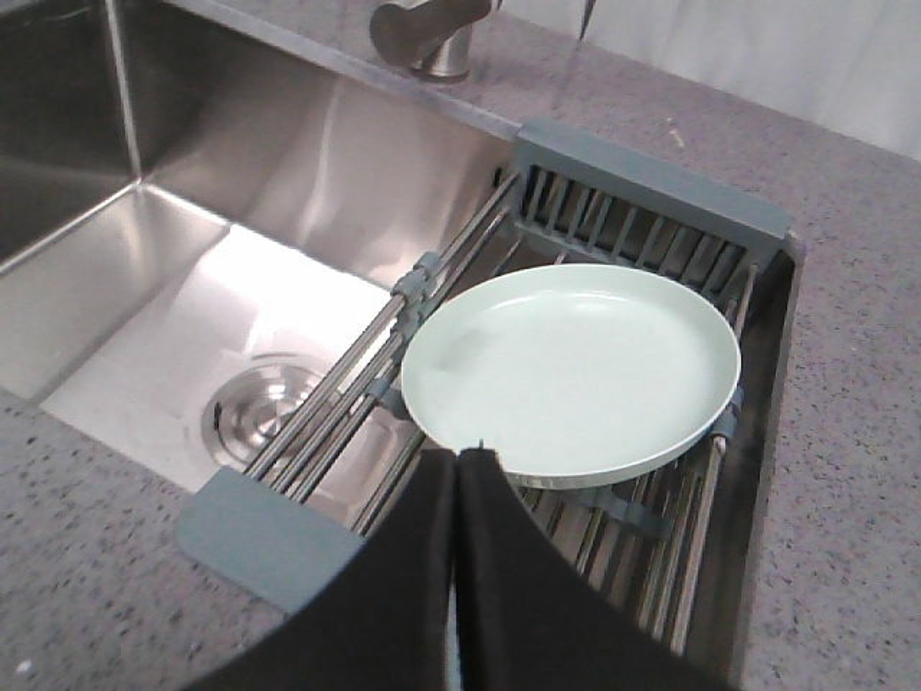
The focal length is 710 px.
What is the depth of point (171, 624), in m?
0.237
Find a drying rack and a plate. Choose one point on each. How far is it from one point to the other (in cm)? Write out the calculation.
Drying rack: pixel (580, 197), depth: about 51.0 cm
Plate: pixel (590, 373), depth: about 40.4 cm
Offset in the image plane: about 11.9 cm
Depth offset = 51.0 - 40.4 = 10.6 cm
Straight-line distance = sqrt(offset in the image plane^2 + depth offset^2) = sqrt(11.9^2 + 10.6^2) = 15.9 cm
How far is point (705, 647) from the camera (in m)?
0.270
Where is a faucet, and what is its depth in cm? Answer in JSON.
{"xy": [418, 35], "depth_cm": 46.9}
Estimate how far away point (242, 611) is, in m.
0.244
